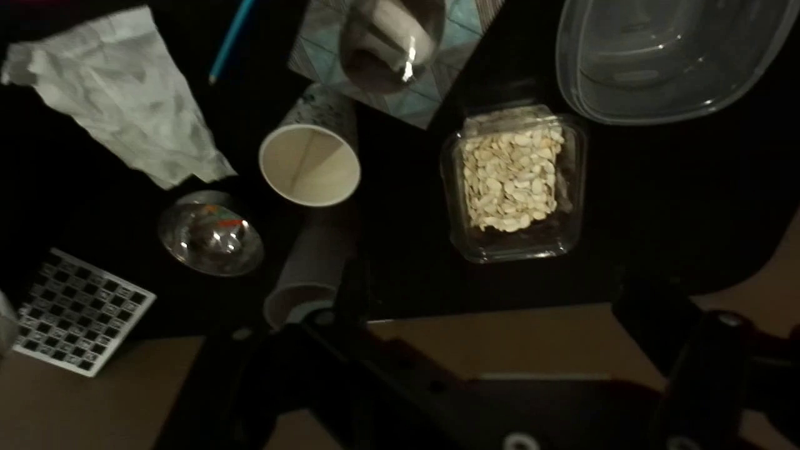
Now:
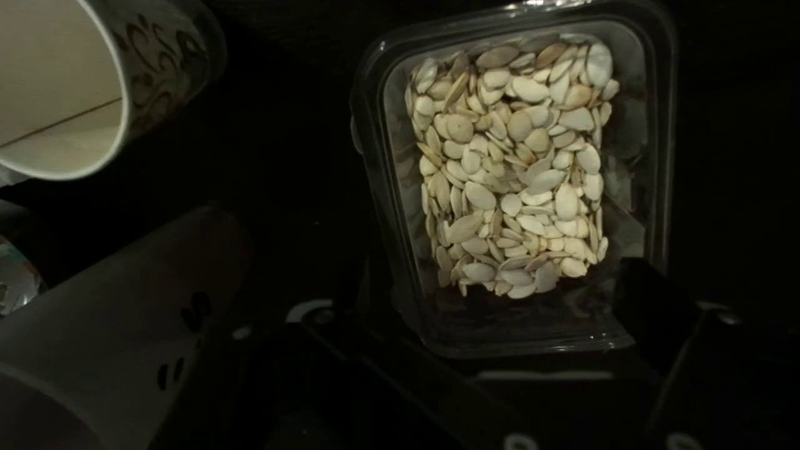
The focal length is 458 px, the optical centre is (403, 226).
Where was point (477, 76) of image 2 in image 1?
[498, 136]
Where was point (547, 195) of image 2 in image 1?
[528, 183]
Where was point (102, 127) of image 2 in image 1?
[315, 169]
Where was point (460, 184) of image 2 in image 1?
[484, 179]
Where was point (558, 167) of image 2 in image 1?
[534, 171]
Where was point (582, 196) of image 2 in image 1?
[545, 183]
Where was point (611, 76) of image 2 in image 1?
[561, 135]
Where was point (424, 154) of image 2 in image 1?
[466, 166]
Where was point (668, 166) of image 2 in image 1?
[582, 184]
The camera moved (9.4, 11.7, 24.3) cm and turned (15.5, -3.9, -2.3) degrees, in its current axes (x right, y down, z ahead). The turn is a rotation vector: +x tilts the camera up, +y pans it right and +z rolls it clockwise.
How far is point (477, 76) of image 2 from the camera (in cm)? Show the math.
In image 1: (498, 136)
Lens distortion: small
Corrected for the turn = (498, 136) rotated by (-15.5, 3.9, 2.3) degrees = (531, 265)
Parallax in y = 265 - 76 = 189 px
Pixels from centre = 265 - 226 = 39 px
Depth = (focal length * move down - pixels from centre * move ahead) / parallax = (458 * 11.7 - 39 * 24.3) / 189 = (5358.6 - 947.7) / 189 = 4410.9 / 189 = 23.3 cm
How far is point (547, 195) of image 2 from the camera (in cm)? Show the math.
In image 1: (528, 183)
Lens distortion: small
Corrected for the turn = (528, 183) rotated by (-15.5, 3.9, 2.3) degrees = (563, 314)
Parallax in y = 314 - 195 = 119 px
Pixels from centre = 314 - 226 = 88 px
Depth = (focal length * move down - pixels from centre * move ahead) / parallax = (458 * 11.7 - 88 * 24.3) / 119 = (5358.6 - 2138.4) / 119 = 3220.2 / 119 = 27.1 cm
